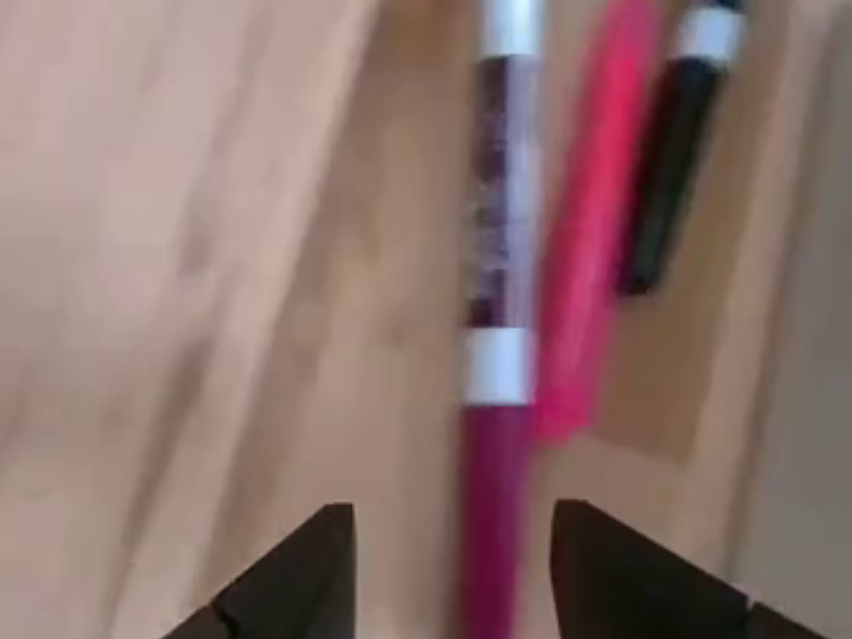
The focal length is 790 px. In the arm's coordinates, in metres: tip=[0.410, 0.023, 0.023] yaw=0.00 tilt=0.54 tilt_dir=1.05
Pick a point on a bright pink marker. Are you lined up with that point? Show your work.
Bright pink marker: at (591, 226)
Where the gripper would land: (397, 521)
Offset right in the image: about 0.035 m
Offset up in the image: about 0.054 m
Image right, in the arm's axes = (cos(yaw), sin(yaw)) = (cos(0.00), sin(0.00)) = (1.000, 0.000)
Image up, in the arm's axes = (-sin(yaw), cos(yaw)) = (0.000, 1.000)
Move = offset right * image right + offset up * image up = 0.035 * (1.000, 0.000) + 0.054 * (0.000, 1.000) = (0.035, 0.054) m
Target = tip + move = (0.410, 0.023) + (0.035, 0.054) = (0.445, 0.077) m
Length of the move = sqrt(0.035^2 + 0.054^2) = 0.064 m
Lined up (within 0.02 m)? 0.064 >= 0.02, so no
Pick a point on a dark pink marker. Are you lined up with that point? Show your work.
Dark pink marker: at (490, 434)
Where the gripper would land: (397, 521)
Offset right in the image: about 0.014 m
Offset up in the image: about 0.015 m
Image right, in the arm's axes = (cos(yaw), sin(yaw)) = (cos(0.00), sin(0.00)) = (1.000, 0.000)
Image up, in the arm's axes = (-sin(yaw), cos(yaw)) = (0.000, 1.000)
Move = offset right * image right + offset up * image up = 0.014 * (1.000, 0.000) + 0.015 * (0.000, 1.000) = (0.014, 0.015) m
Target = tip + move = (0.410, 0.023) + (0.014, 0.015) = (0.424, 0.038) m
Length of the move = sqrt(0.014^2 + 0.015^2) = 0.021 m
Lined up (within 0.02 m)? 0.021 >= 0.02, so no
